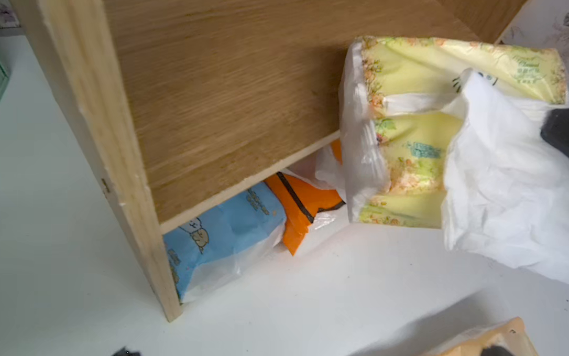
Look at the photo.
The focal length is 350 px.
Which one is less deep in the scene, point [1, 174] or point [314, 34]?
point [314, 34]
Kindly provide the distance between point [470, 346] and point [367, 81]. In inches, please.
9.6in
I need to know which is nearer the camera, point [304, 344] or point [88, 60].
point [88, 60]
Estimate how far point [88, 60] lies from point [1, 174] in the physical scene. In inches, please.
13.7in
Need depth of point [470, 346] from the camera. In inches, please.
11.6in
Tell me if point [367, 81] is nearer to the camera than 3in. (yes/no)
no
please estimate depth for point [393, 221]
In inches, please.
7.0in
